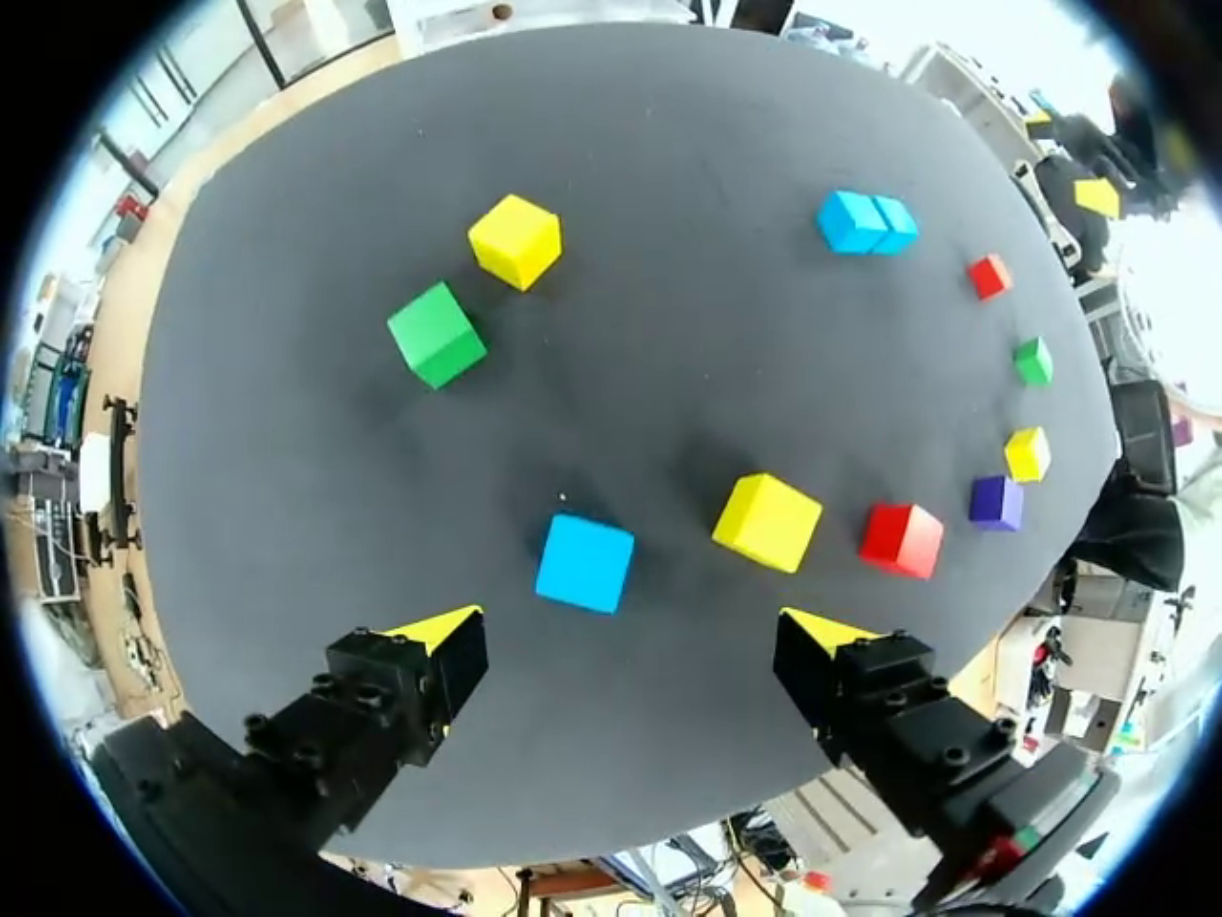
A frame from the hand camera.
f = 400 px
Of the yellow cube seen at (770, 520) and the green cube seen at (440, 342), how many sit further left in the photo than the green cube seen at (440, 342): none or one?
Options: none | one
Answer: none
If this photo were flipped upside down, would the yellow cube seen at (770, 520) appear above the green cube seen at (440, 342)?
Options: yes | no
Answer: yes
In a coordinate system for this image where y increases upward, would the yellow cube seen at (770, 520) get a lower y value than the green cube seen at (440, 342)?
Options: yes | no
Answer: yes
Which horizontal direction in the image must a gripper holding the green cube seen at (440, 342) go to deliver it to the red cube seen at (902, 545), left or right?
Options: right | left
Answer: right
